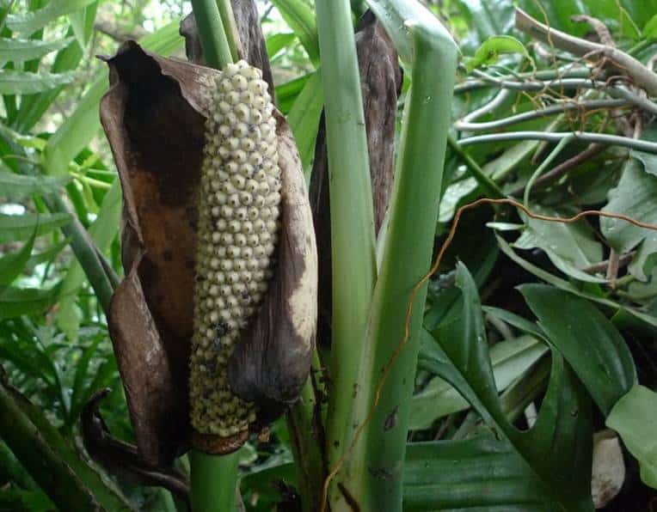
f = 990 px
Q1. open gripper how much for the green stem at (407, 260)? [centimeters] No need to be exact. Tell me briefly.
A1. The green stem at (407, 260) measures 2 cm across.

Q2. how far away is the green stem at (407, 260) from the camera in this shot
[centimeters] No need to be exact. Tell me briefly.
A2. From where the picture was taken, the green stem at (407, 260) is about 39 cm away.

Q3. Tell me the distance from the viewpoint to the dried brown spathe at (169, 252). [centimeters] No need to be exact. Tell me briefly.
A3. The dried brown spathe at (169, 252) is at a depth of 42 cm.

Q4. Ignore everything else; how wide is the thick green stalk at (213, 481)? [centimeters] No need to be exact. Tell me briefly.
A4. The thick green stalk at (213, 481) is roughly 2 cm across.

